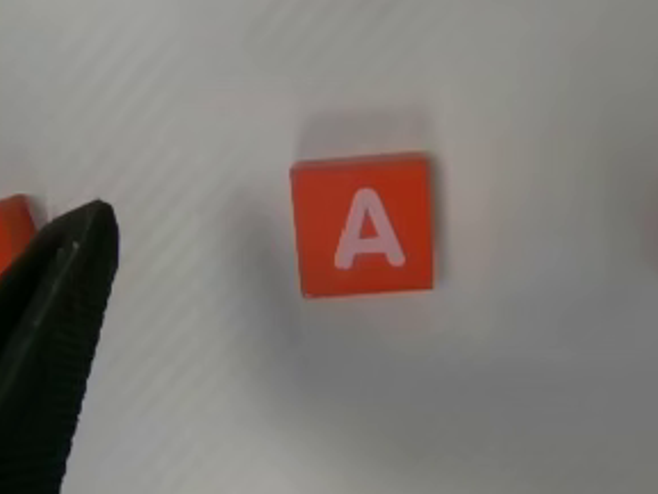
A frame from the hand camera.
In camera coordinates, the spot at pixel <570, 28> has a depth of 16.4 cm.
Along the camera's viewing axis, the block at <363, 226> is 16.1 cm out.
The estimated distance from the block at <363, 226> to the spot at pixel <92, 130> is 6.7 cm.
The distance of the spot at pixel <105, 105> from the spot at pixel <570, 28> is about 10.7 cm.
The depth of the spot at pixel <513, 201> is 17.4 cm.
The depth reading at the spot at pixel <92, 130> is 17.0 cm.
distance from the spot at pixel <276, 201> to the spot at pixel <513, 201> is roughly 5.6 cm
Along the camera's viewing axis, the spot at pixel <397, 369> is 18.3 cm out.
